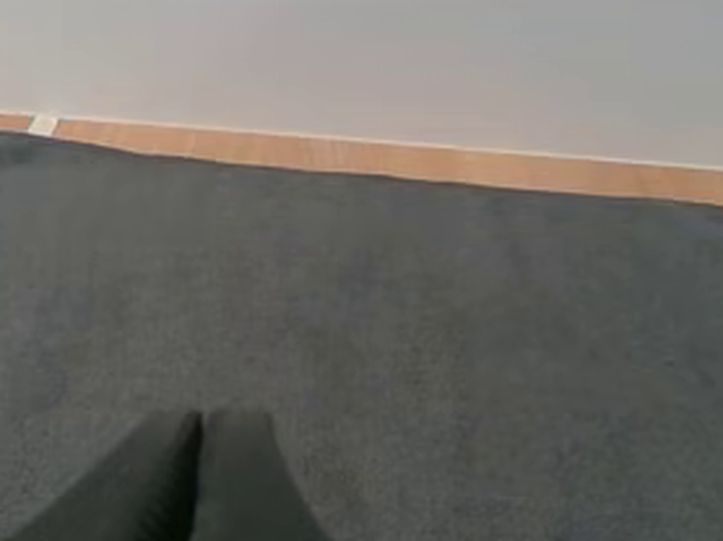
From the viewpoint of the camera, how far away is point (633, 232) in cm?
43.3

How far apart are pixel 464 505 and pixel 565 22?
0.24 m

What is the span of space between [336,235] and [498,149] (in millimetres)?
118

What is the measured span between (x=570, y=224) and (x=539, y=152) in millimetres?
71

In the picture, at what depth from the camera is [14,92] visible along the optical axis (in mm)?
477

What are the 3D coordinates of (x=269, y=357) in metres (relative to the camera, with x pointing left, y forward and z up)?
(0.032, 0.347, -0.029)

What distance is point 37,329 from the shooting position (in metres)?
0.35

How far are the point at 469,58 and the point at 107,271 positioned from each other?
0.641 feet

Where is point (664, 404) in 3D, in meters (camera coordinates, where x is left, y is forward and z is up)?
(-0.101, 0.346, -0.044)

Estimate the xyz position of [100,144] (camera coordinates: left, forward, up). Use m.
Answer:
(0.122, 0.465, 0.059)

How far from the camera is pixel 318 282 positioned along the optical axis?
1.267ft

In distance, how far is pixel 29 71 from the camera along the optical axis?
47.0 cm

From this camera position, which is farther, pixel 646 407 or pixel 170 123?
pixel 170 123

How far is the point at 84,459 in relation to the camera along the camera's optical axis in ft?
0.99

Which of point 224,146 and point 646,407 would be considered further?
point 224,146

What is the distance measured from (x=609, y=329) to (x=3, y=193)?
9.81 inches

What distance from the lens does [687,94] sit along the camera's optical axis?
475mm

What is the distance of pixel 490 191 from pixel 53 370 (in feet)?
0.69

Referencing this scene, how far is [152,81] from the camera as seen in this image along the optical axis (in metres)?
0.47

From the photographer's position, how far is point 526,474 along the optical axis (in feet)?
1.03

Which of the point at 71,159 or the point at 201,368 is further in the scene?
the point at 71,159
